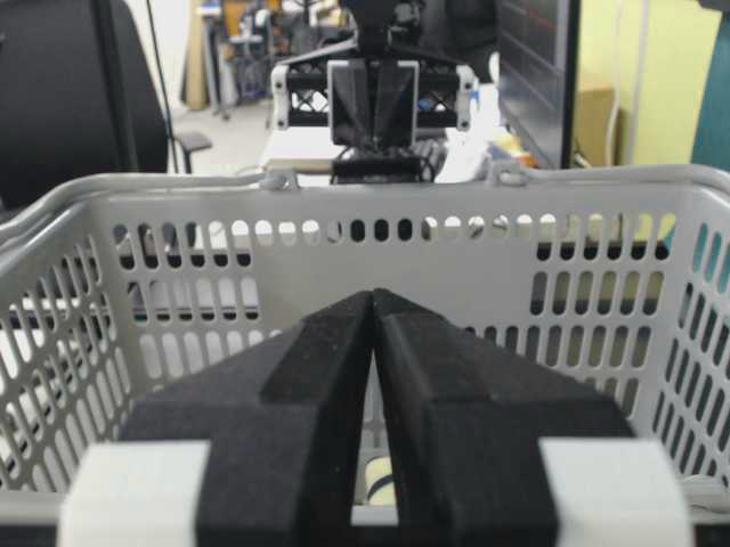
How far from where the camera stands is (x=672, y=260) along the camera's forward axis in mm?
490

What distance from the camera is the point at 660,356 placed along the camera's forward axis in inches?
19.96

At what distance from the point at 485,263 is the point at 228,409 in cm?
42.1

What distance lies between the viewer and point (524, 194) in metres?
0.468

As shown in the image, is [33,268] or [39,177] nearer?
[33,268]

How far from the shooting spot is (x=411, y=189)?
46.9 cm

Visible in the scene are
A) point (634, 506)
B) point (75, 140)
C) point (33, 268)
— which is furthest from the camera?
point (75, 140)

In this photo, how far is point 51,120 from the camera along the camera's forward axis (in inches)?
64.95

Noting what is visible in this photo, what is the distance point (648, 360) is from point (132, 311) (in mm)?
363

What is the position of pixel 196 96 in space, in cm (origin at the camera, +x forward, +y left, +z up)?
(456.8, 100.8, 115.8)

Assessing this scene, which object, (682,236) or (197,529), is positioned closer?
(197,529)

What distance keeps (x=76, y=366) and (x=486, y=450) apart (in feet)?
1.450

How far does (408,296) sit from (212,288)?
5.30 inches

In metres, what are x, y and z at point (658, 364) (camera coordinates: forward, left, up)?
(0.509, -0.205, -0.055)

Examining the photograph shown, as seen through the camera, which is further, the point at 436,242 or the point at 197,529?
the point at 436,242

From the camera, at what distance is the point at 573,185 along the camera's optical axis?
0.467m

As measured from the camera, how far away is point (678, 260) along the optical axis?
0.487 m

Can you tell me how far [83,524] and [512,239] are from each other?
1.412 feet

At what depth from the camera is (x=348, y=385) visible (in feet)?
0.400

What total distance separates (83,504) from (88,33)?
5.552 ft

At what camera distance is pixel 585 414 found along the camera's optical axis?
0.277ft

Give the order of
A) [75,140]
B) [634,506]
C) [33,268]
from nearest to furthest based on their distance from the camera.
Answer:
[634,506] → [33,268] → [75,140]

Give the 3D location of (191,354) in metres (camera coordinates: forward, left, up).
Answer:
(0.564, 0.129, -0.054)
